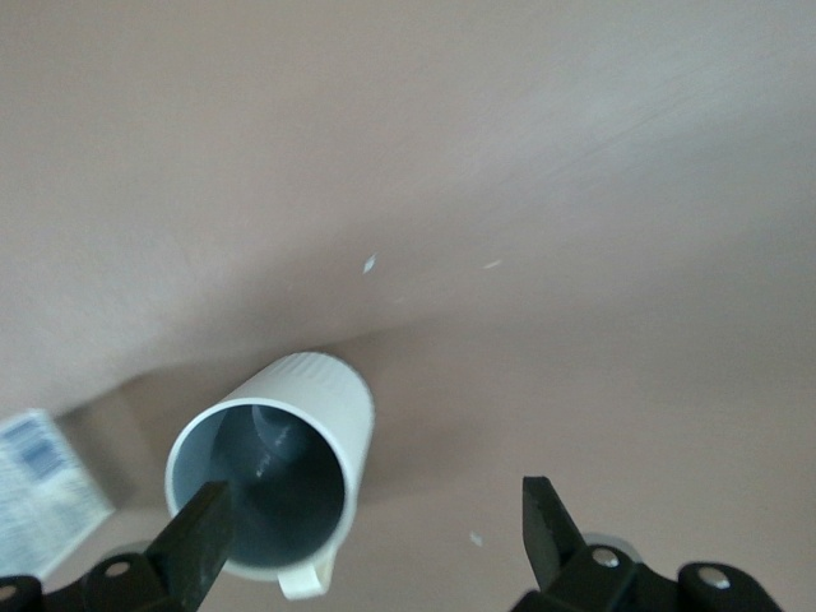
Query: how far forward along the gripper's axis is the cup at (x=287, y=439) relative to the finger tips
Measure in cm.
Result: 12
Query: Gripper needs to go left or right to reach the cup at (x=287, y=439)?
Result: left
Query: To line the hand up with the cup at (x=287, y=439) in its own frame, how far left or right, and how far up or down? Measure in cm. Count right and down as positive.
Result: (-6, 3)
